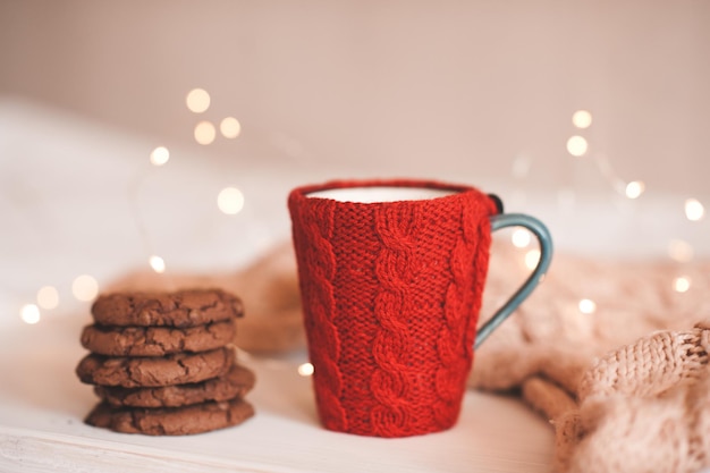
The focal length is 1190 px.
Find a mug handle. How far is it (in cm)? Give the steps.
Location: (532, 277)
Edges: (476, 347), (534, 218)
Span in pixels = sqrt((534 - 476)^2 + (347 - 218)^2) = 141 px
True span ≈ 6.4 cm
Depth = focal length * true span / span in pixels = 1190 * 6.4 / 141 = 54.0 cm
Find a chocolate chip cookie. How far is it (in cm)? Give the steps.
Location: (171, 417)
Edges: (85, 421), (253, 414)
Span in pixels = sqrt((253 - 85)^2 + (421 - 414)^2) = 168 px
True span ≈ 7.4 cm
Depth = focal length * true span / span in pixels = 1190 * 7.4 / 168 = 52.4 cm
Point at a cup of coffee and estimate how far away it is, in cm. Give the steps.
Location: (397, 297)
Edges: (377, 436), (413, 179)
Span in pixels = sqrt((413 - 377)^2 + (436 - 179)^2) = 260 px
True span ≈ 11.3 cm
Depth = focal length * true span / span in pixels = 1190 * 11.3 / 260 = 51.7 cm
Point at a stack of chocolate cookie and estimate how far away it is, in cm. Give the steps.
Location: (165, 362)
Edges: (87, 355), (253, 373)
Span in pixels = sqrt((253 - 87)^2 + (373 - 355)^2) = 167 px
True span ≈ 7.2 cm
Depth = focal length * true span / span in pixels = 1190 * 7.2 / 167 = 51.3 cm
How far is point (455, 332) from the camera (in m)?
0.524
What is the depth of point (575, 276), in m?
0.665
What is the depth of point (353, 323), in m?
0.515
